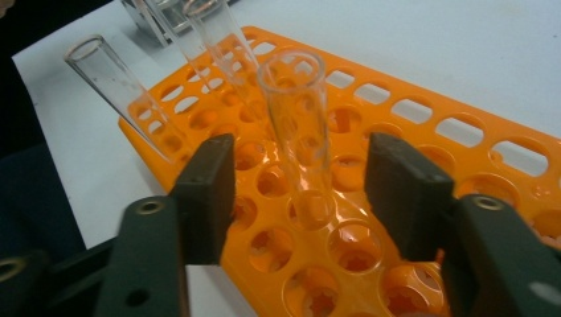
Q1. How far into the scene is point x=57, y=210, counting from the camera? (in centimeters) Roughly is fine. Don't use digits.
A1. thirty-one centimetres

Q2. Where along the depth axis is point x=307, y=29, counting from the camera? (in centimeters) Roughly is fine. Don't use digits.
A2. twenty-nine centimetres

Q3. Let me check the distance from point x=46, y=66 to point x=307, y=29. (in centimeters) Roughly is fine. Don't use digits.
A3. thirty-seven centimetres

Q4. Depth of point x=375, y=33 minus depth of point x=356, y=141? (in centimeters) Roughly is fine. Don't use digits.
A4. thirteen centimetres

